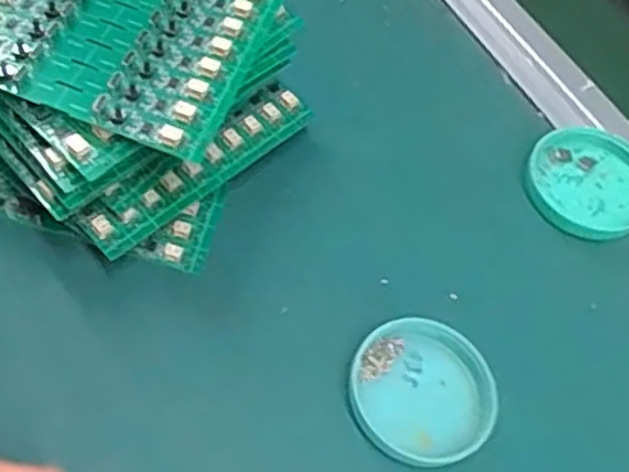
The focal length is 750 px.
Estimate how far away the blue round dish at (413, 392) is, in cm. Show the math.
Endpoints: (348, 392), (498, 392)
Physical size ≈ 7.0 cm
Size in pixels = 498 − 348 = 150 px
Depth = focal length × physical size ÷ size in pixels = 750 × 7.0 ÷ 150 = 35.0 cm
